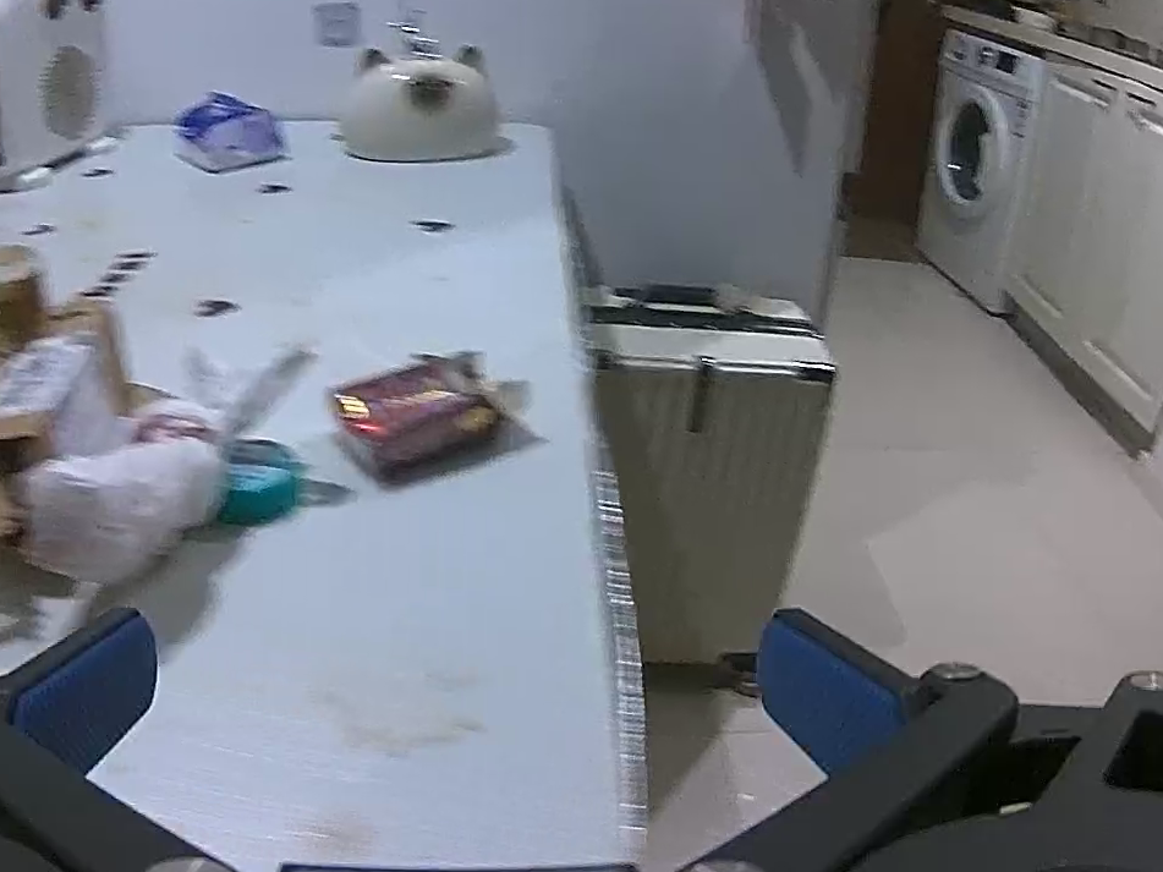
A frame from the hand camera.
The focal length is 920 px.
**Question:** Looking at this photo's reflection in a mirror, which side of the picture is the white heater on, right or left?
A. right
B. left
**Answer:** A

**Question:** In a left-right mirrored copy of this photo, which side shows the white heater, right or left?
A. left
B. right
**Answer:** B

